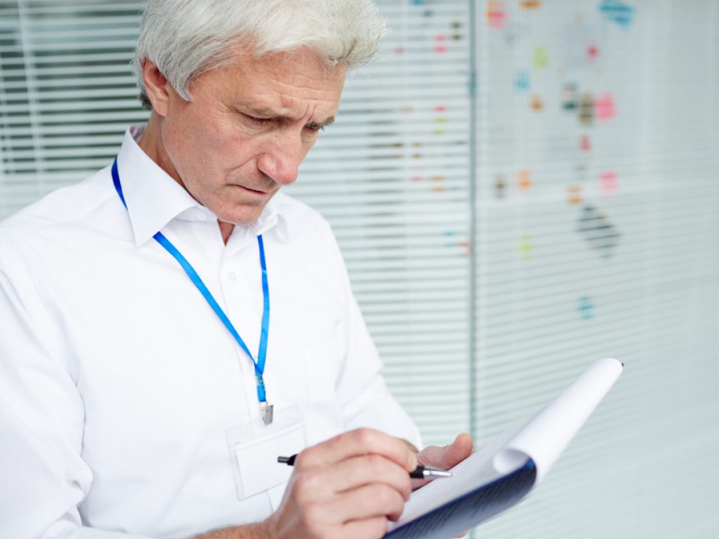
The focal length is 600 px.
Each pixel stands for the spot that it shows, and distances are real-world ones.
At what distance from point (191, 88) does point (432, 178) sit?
1.27 m

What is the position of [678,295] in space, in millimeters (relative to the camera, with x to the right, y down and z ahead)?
(1388, 113, 2599)

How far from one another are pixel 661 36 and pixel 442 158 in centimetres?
103

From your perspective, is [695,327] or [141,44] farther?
[695,327]

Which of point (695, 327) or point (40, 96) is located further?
point (695, 327)

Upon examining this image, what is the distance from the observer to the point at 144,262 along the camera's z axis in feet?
3.44

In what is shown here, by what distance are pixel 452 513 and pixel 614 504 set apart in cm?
233

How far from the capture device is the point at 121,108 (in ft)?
6.12

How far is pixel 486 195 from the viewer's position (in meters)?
2.17

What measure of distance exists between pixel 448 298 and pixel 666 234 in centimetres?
104

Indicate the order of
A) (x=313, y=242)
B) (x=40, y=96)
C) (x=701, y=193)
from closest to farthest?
(x=313, y=242) → (x=40, y=96) → (x=701, y=193)

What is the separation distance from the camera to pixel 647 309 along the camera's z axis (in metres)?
2.54

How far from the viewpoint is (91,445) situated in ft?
3.14

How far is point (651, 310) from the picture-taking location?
8.36 feet

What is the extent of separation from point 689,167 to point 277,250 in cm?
201

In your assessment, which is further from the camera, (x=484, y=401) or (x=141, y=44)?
(x=484, y=401)

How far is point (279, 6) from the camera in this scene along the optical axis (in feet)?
2.86

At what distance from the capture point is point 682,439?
268 centimetres

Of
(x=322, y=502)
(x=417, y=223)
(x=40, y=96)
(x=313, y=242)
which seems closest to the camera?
(x=322, y=502)

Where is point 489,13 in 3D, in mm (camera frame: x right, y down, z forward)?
(442, -871, 2026)

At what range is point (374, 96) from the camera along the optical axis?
6.61 feet

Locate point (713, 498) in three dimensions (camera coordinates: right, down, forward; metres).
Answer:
(1.65, 1.07, 2.79)

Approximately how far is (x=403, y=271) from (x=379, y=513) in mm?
1513
